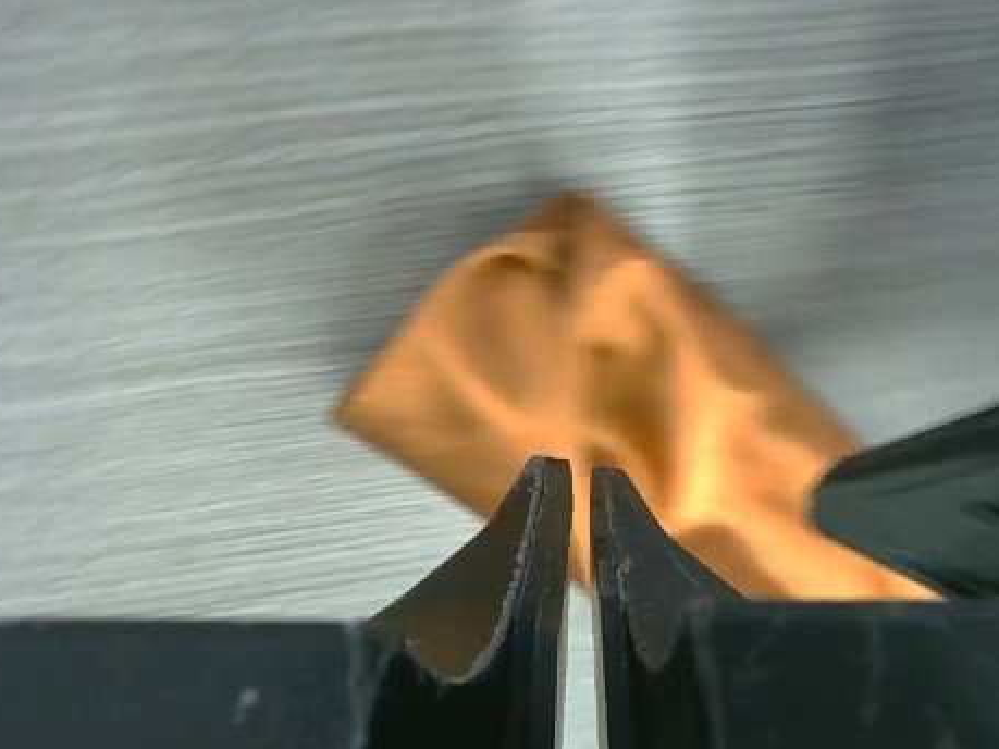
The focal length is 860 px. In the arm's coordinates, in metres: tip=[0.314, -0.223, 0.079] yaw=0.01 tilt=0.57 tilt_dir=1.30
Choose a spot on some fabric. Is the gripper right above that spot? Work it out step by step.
Fabric: pixel (562, 340)
Where the gripper would land: (536, 375)
Gap right in the image ≈ 0.007 m
Gap up in the image ≈ 0.008 m
Image right, in the arm's axes = (cos(yaw), sin(yaw)) = (cos(0.01), sin(0.01)) = (1.000, 0.010)
Image up, in the arm's axes = (-sin(yaw), cos(yaw)) = (-0.010, 1.000)
Move = gap right * image right + gap up * image up = 0.007 * (1.000, 0.010) + 0.008 * (-0.010, 1.000) = (0.007, 0.008) m
New position = tip + move = (0.314, -0.223) + (0.007, 0.008) = (0.321, -0.215) m
Length of the move = sqrt(0.007^2 + 0.008^2) = 0.011 m
Lined up (within 0.02 m)? 0.011 < 0.02, so yes
